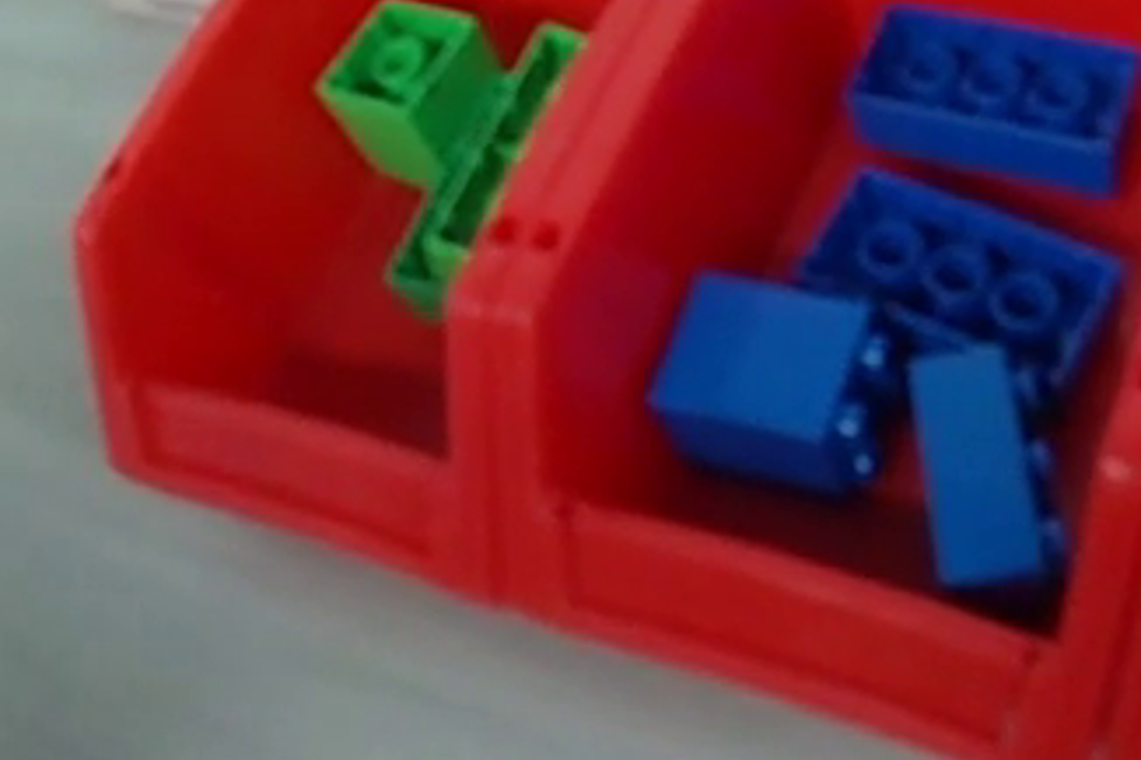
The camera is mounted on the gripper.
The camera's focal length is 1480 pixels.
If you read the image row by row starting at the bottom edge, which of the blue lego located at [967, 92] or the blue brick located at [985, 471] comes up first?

The blue brick.

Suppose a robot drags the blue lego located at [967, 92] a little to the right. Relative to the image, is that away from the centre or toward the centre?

Away from the centre.

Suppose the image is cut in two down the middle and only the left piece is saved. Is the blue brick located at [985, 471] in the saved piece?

No.

